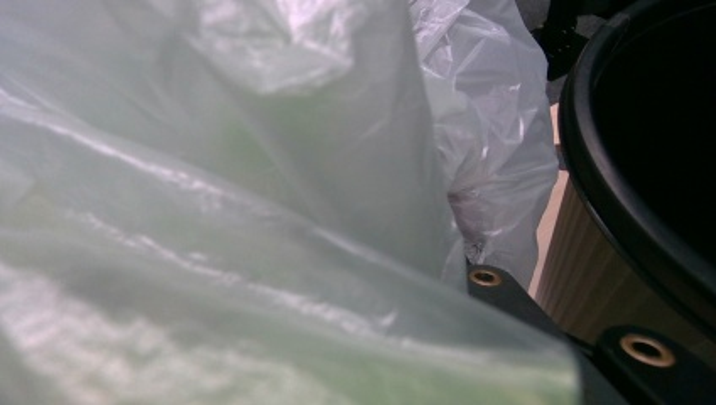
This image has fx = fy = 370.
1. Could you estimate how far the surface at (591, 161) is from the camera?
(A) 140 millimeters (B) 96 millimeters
A
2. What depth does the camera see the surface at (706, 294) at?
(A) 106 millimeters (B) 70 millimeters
A
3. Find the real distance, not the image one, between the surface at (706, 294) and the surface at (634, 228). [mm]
26 millimeters.
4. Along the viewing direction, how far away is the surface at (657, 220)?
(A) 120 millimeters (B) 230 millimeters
A
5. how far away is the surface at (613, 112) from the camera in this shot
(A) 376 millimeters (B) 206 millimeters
B
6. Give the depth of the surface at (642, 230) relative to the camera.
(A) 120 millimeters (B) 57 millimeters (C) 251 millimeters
A
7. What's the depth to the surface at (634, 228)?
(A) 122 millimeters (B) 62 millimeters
A
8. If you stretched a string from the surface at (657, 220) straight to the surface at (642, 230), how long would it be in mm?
6 millimeters.
